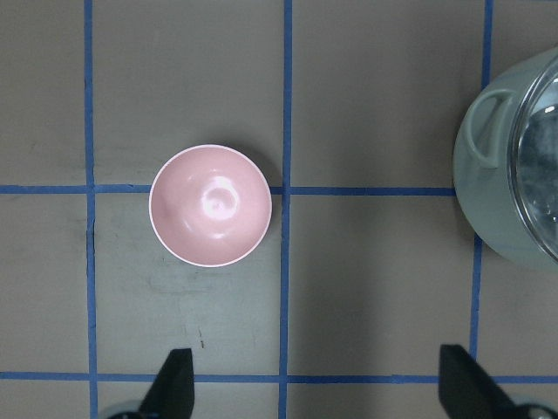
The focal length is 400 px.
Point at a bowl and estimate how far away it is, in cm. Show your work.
Location: (210, 196)
Edge pixels: (149, 206), (271, 206)
Span in the image = 271 − 149 = 122 px
Real span ≈ 13.5 cm
Distance = focal length × real span / span in the image = 400 × 13.5 / 122 = 44.3 cm
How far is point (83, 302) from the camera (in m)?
0.504
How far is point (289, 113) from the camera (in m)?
0.491
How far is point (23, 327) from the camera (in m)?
0.505
